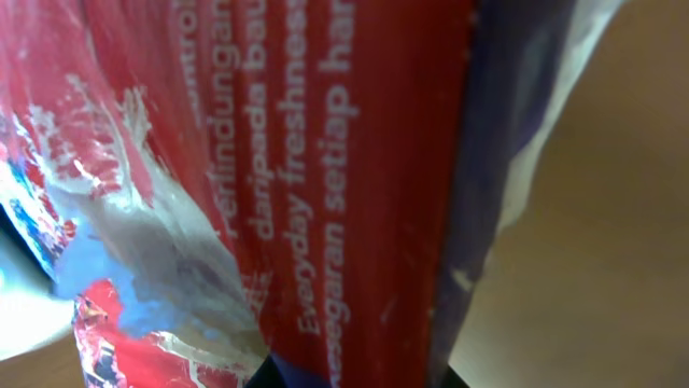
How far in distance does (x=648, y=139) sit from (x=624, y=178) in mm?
23

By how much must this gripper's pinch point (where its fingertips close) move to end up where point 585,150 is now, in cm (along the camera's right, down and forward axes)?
(13.3, -5.8, 9.4)

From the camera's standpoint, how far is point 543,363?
189mm

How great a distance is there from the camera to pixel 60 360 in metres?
0.248

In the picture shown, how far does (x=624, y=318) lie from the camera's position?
0.599ft

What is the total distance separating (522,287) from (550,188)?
0.187ft

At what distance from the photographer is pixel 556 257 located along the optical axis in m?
0.190

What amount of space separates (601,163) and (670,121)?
0.124ft

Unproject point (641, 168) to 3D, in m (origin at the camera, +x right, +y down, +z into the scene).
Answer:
(0.160, -0.013, 0.184)

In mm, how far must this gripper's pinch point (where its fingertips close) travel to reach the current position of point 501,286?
136

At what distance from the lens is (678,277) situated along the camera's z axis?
7.05 inches

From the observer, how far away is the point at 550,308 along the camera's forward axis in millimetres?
190

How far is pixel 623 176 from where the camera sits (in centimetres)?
18.6

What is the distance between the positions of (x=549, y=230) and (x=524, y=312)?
0.155 ft

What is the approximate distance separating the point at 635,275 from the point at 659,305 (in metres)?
0.018

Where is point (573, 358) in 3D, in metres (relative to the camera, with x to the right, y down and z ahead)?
(0.125, 0.089, 0.186)

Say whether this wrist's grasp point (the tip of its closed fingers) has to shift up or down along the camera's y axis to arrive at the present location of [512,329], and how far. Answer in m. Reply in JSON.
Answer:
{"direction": "down", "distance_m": 0.041}

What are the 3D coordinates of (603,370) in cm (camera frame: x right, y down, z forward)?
(13.9, 9.4, 18.3)

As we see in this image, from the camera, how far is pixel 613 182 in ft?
0.613

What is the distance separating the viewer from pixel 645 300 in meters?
0.181
